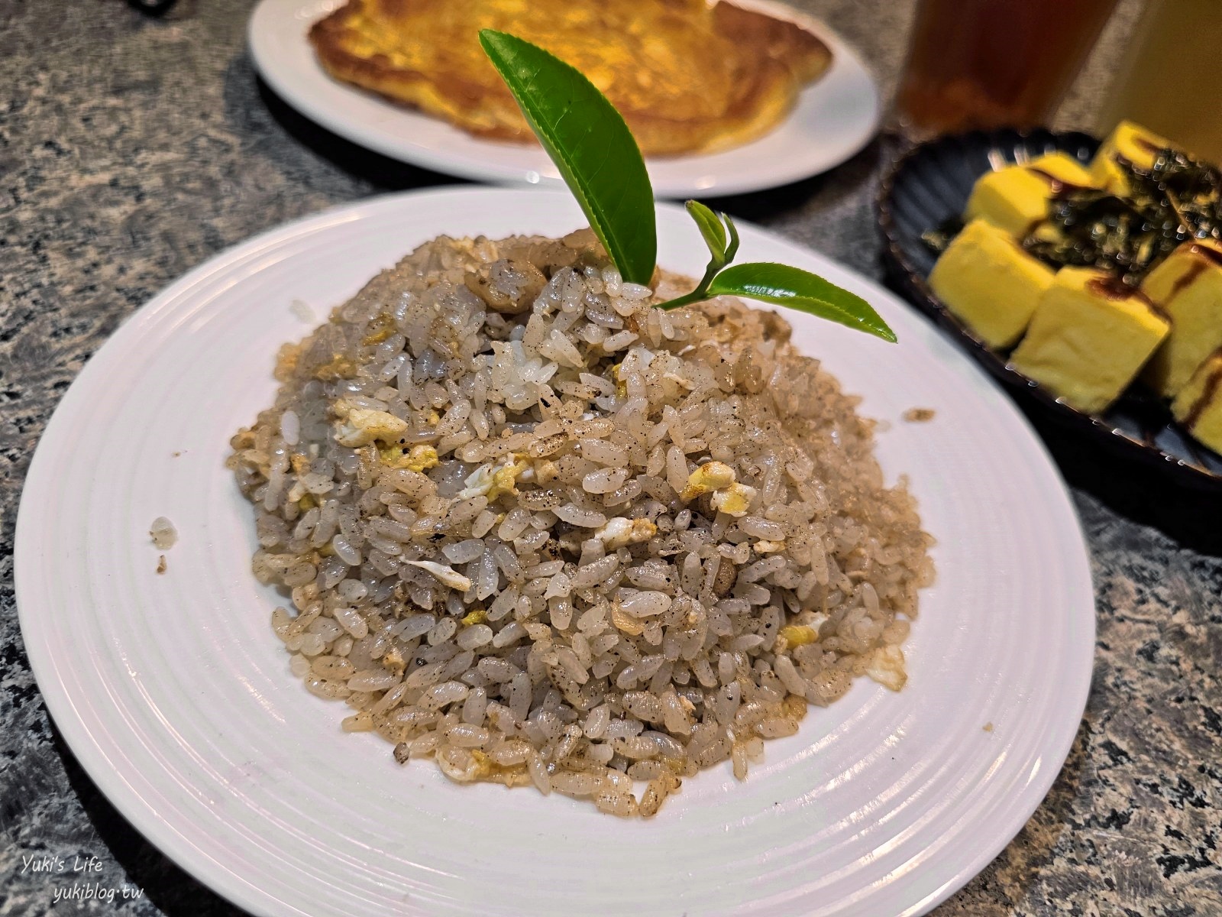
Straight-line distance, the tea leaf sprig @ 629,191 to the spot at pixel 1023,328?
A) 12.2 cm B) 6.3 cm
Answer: A
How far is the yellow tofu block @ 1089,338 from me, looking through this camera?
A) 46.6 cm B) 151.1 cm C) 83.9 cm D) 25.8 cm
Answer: D
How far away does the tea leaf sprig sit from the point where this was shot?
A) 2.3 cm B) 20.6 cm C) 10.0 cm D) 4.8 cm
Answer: B
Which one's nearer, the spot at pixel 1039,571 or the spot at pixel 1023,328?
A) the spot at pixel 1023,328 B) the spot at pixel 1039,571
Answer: B
